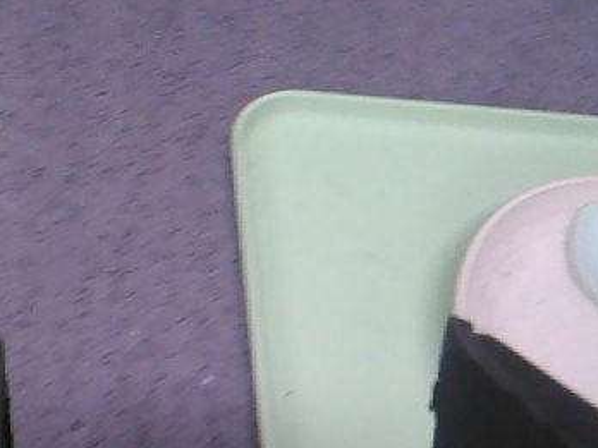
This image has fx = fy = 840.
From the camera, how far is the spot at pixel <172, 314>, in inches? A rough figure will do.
About 13 inches.
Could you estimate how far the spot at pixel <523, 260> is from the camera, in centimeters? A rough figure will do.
Its depth is about 39 centimeters.
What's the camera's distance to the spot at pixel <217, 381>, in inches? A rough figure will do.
That's 13 inches.
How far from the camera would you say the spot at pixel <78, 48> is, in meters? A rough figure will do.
It's 0.40 meters away.
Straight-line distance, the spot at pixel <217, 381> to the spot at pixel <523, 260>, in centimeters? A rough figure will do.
Best guess: 15 centimeters.
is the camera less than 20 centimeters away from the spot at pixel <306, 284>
no
